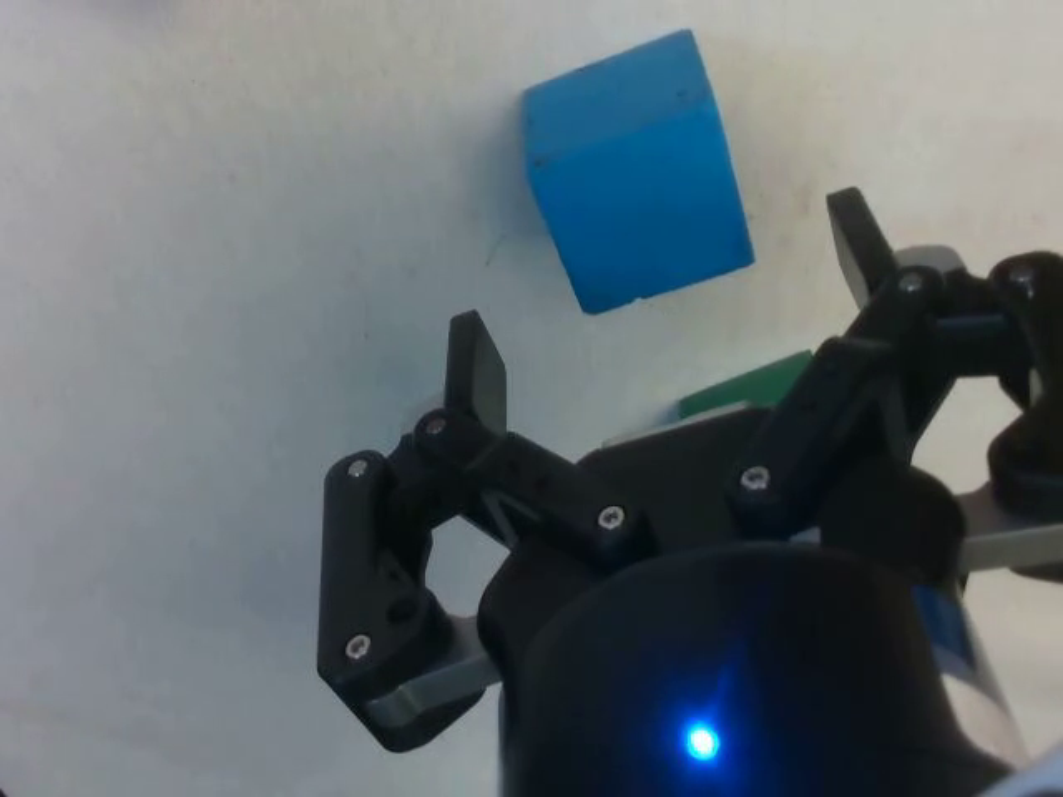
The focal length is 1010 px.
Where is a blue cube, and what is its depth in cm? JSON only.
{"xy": [633, 181], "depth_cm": 25.6}
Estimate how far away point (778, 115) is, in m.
0.299
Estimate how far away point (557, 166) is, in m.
0.255
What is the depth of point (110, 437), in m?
0.383
